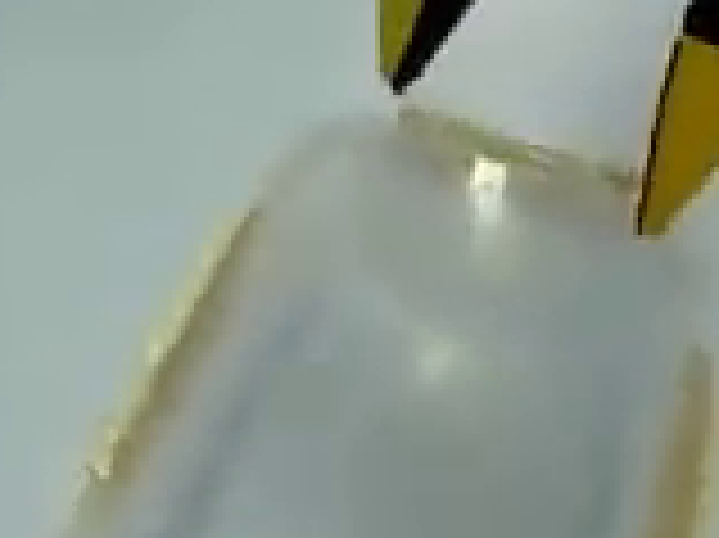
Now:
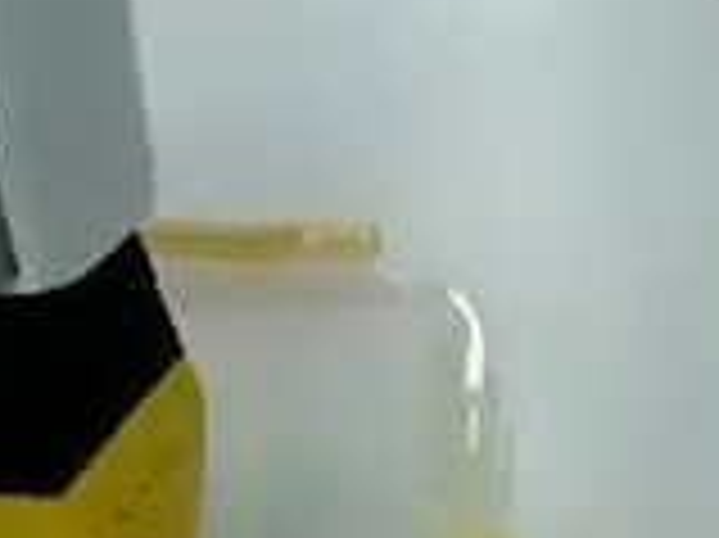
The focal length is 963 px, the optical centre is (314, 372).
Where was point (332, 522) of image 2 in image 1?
[494, 400]
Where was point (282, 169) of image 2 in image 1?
[472, 117]
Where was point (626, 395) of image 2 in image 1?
out of view
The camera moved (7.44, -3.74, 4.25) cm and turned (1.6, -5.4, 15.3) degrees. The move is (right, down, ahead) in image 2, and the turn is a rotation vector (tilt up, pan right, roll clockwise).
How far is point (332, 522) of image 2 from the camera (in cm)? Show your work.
In image 1: (494, 400)
Lens distortion: small
With the camera's turn undone = (494, 400) rotated by (-1.6, 5.4, -15.3) degrees = (594, 366)
Disparity in x = 594 − 332 = 262 px
Pixels from centre = 594 − 314 = 280 px
Depth = (focal length × move right − pixels from centre × move ahead) ÷ disparity = (963 × 7.44 − 280 × 4.25) ÷ 262 = (7164.72 − 1190) ÷ 262 = 5974.72 ÷ 262 = 22.8 cm
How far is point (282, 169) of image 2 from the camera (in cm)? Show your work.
In image 1: (472, 117)
Lens distortion: too large to triangulate
Depth by eye ≈ 29.8 cm
